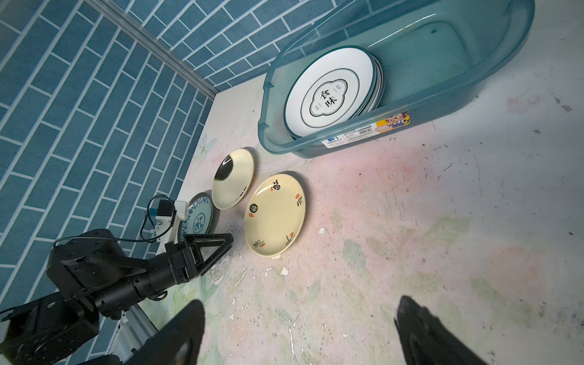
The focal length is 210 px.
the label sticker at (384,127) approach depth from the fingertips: 240 mm
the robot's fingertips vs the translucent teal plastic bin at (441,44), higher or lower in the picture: lower
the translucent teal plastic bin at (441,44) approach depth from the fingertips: 330 mm
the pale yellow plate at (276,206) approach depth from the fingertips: 296 mm
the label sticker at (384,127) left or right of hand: right
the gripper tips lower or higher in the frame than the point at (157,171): lower
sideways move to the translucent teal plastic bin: 233 mm right
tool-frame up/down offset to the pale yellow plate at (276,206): 129 mm down
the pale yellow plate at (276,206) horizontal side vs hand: left
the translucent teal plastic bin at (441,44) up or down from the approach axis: up
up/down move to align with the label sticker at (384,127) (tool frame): 29 mm up
